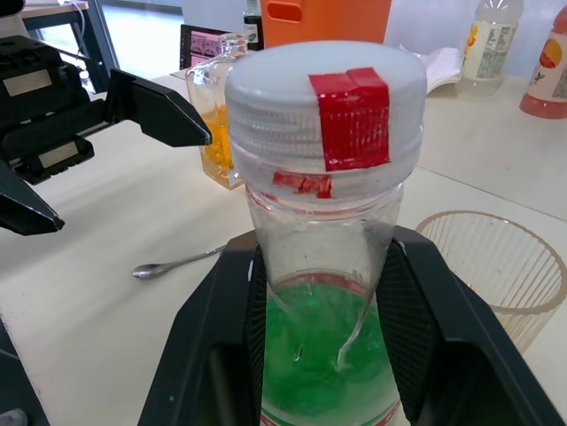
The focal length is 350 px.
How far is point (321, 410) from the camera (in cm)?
9.5
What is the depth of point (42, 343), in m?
0.23
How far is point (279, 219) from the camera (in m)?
0.07
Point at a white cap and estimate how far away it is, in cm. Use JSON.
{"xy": [319, 98], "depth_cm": 5.3}
